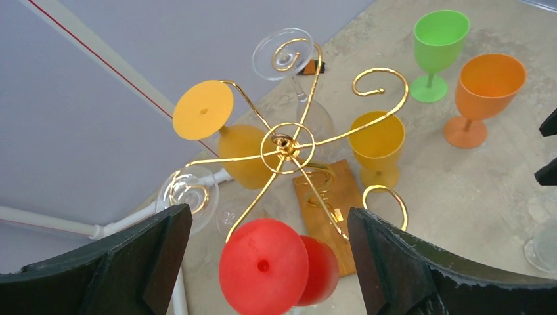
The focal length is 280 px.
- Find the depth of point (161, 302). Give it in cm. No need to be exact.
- 11 cm.
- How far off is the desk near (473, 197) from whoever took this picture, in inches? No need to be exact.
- 20 in.
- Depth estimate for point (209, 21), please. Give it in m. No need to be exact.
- 0.54 m.
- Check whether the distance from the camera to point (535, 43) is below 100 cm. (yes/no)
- Yes.
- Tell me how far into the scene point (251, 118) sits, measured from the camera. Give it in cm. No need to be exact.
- 73 cm.
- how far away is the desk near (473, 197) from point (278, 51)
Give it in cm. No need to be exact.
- 44 cm.
